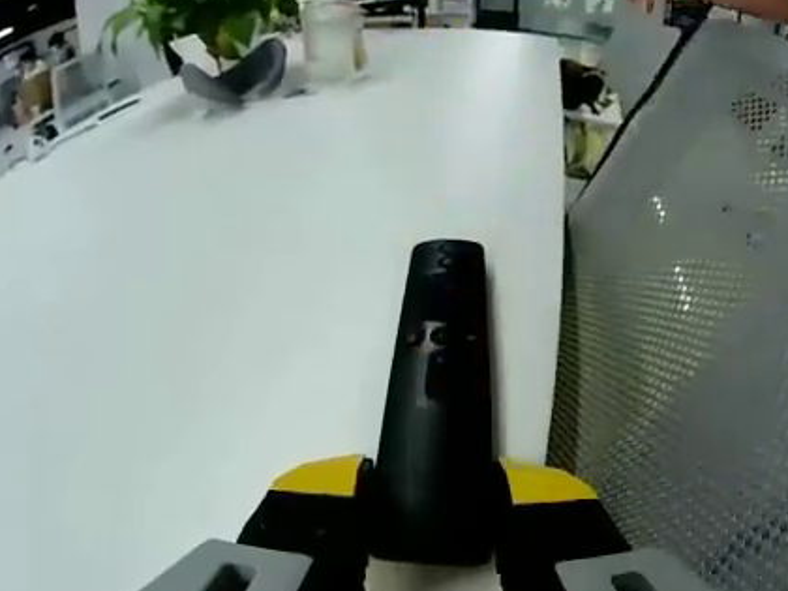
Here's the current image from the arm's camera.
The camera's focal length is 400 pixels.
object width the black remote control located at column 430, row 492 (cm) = 3.4
